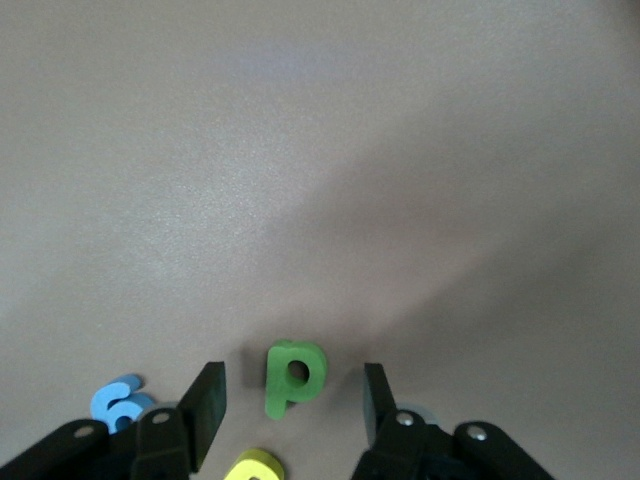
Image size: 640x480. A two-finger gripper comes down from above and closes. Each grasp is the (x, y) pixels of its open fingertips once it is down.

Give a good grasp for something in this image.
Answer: [[245, 372], [353, 378]]

